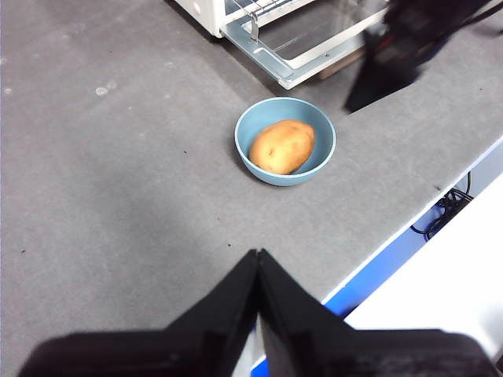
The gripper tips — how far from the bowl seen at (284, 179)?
About 295 millimeters.

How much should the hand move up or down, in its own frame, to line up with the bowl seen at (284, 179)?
Down 63 millimeters.

